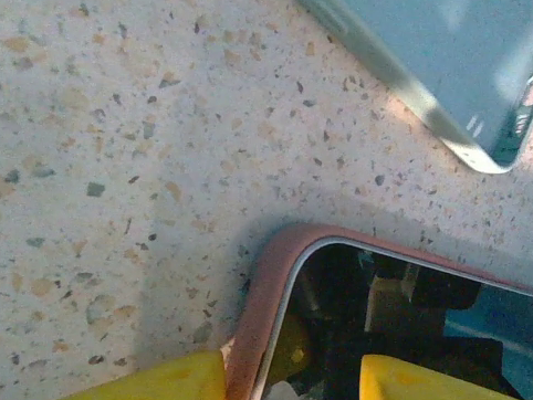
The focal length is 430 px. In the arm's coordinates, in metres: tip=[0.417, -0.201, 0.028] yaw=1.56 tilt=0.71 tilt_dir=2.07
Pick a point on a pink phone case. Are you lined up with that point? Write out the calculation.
Pink phone case: pixel (265, 308)
Spot straight below the gripper: (292, 377)
Offset right in the picture ≈ -0.004 m
Offset up in the picture ≈ 0.015 m
Picture right, in the arm's axes = (cos(yaw), sin(yaw)) = (cos(1.56), sin(1.56)) = (0.011, 1.000)
Picture up, in the arm's axes = (-sin(yaw), cos(yaw)) = (-1.000, 0.011)
Move = offset right × picture right + offset up × picture up = -0.004 × (0.011, 1.000) + 0.015 × (-1.000, 0.011) = (-0.015, -0.004) m
Target = tip + move = (0.417, -0.201) + (-0.015, -0.004) = (0.402, -0.205) m
Distance to move = √((-0.015)² + (-0.004)²) = 0.016 m
Lined up (within 0.02 m)? 0.016 < 0.02, so yes
